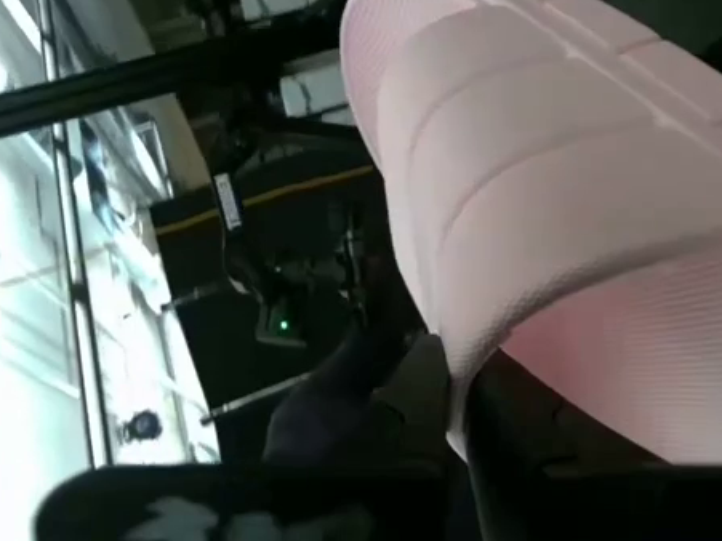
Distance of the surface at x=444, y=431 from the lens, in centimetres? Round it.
Its depth is about 7 centimetres.
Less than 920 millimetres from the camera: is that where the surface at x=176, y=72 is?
Yes
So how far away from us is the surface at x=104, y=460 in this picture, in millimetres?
Maybe 2641 millimetres.
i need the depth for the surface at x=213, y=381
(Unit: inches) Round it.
91 inches, roughly.
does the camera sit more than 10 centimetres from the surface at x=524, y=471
No
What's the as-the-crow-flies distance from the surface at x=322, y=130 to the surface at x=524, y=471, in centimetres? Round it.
I'd say 83 centimetres.
